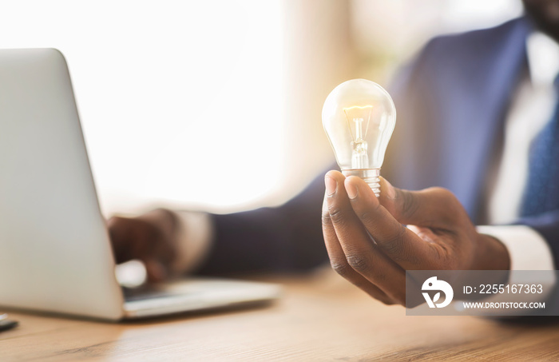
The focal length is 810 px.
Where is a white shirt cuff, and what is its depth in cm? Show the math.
Location: (524, 260)
Edges: (510, 225), (540, 300)
Apparent span = sqrt((540 - 510)^2 + (300 - 225)^2) = 81 px
True span ≈ 6.8 cm
Depth = focal length * true span / apparent span = 810 * 6.8 / 81 = 68.0 cm
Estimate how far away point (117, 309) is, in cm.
65.5
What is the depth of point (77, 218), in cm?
63.2
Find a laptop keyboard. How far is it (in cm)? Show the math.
Location: (144, 293)
Edges: (122, 293), (176, 293)
Apparent span = 176 - 122 = 54 px
True span ≈ 5.2 cm
Depth = focal length * true span / apparent span = 810 * 5.2 / 54 = 78.0 cm
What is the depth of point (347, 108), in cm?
59.6
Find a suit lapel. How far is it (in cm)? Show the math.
Location: (481, 113)
Edges: (458, 197), (511, 21)
Apparent span = sqrt((511 - 458)^2 + (197 - 21)^2) = 184 px
True span ≈ 26.3 cm
Depth = focal length * true span / apparent span = 810 * 26.3 / 184 = 115.8 cm
